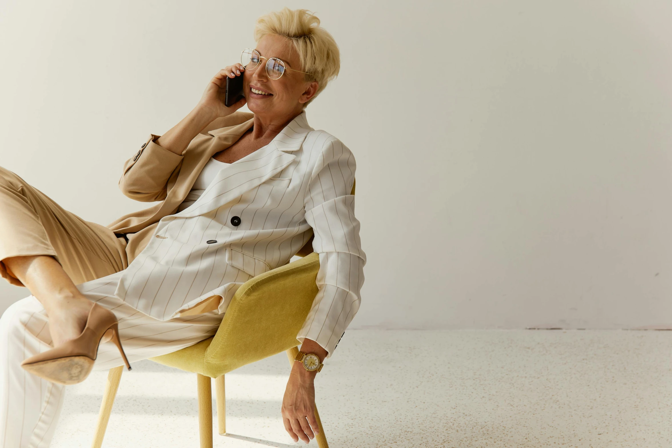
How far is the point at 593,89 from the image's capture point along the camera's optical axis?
3.13 meters

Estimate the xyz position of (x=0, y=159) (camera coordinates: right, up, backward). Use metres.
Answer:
(-1.73, 0.33, -3.05)

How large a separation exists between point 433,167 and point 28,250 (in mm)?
2272

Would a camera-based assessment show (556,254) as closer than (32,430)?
No

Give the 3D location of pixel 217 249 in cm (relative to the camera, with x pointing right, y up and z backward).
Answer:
(-32, -7, -160)

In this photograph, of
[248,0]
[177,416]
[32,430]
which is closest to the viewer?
[32,430]

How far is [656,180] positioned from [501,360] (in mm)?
1352

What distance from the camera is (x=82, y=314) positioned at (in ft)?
3.90

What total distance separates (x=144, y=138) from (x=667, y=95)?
109 inches

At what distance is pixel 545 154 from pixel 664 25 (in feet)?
2.94

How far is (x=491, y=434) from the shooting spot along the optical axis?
2.04m

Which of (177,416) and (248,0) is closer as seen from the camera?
(177,416)

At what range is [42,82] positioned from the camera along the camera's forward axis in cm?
301

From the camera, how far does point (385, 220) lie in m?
3.21

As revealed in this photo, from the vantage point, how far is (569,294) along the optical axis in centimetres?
326

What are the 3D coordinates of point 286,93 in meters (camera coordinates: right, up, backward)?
(-0.15, 0.39, -1.79)

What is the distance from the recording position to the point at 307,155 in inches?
68.0

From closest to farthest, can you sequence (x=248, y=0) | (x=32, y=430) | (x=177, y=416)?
(x=32, y=430) < (x=177, y=416) < (x=248, y=0)

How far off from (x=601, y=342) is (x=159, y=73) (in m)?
2.68

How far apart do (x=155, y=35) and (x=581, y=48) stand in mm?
2212

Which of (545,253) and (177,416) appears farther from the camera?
(545,253)

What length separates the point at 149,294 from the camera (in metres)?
1.44

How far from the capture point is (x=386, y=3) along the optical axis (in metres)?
3.04
